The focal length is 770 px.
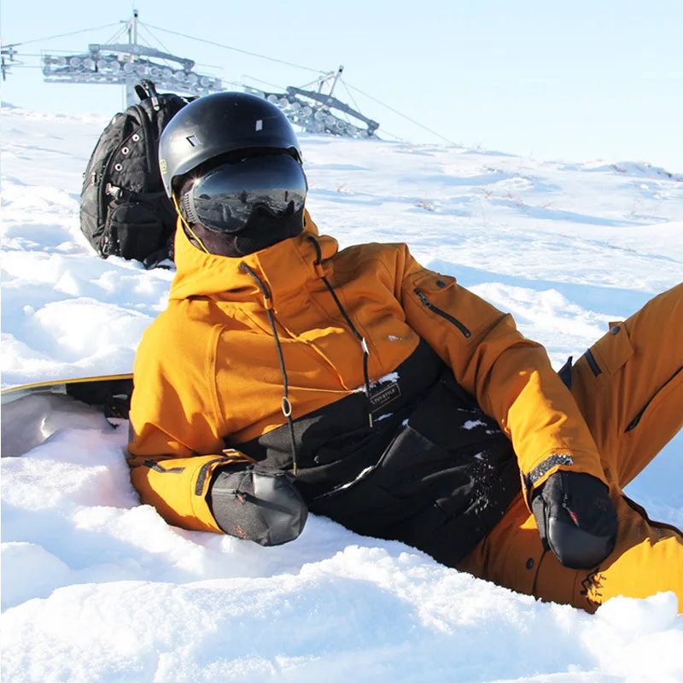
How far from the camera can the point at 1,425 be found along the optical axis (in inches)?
100.0

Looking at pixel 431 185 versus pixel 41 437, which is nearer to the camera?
pixel 41 437

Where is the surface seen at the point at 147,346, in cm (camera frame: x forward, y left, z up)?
(215, 54, -1)

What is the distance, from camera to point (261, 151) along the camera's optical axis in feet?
7.54

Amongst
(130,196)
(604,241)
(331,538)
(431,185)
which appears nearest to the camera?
(331,538)

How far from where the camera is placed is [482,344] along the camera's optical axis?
7.19ft

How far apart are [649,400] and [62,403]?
1.87 m

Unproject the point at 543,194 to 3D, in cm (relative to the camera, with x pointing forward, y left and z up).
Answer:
(1023, -268, 195)

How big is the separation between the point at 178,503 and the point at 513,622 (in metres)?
0.96

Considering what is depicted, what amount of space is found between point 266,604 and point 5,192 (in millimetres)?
6485

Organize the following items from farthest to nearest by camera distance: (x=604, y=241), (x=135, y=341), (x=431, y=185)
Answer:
(x=431, y=185) → (x=604, y=241) → (x=135, y=341)

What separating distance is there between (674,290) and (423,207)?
5996 millimetres

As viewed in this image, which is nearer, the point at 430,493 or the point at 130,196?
the point at 430,493

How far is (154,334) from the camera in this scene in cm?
215

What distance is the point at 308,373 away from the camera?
2.09 m

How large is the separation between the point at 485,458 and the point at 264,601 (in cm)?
91

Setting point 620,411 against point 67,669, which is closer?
point 67,669

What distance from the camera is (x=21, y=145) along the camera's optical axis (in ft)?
38.6

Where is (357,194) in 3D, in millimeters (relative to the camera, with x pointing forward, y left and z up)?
(8727, -179, 1666)

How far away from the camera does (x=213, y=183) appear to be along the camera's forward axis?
7.17ft

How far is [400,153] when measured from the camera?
46.2 ft

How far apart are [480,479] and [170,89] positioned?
23283mm

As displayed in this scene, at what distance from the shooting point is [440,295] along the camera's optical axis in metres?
2.29
